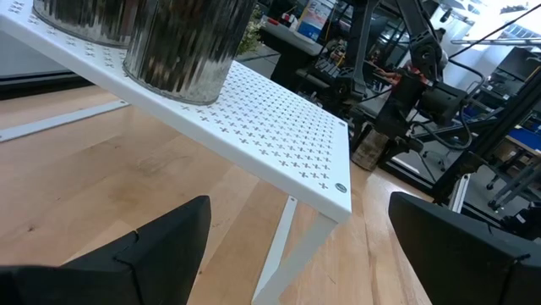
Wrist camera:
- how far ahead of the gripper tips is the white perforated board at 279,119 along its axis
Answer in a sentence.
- Counting only the direction the gripper points, the white perforated board at 279,119 is ahead of the jaw tips by 0.163 metres.
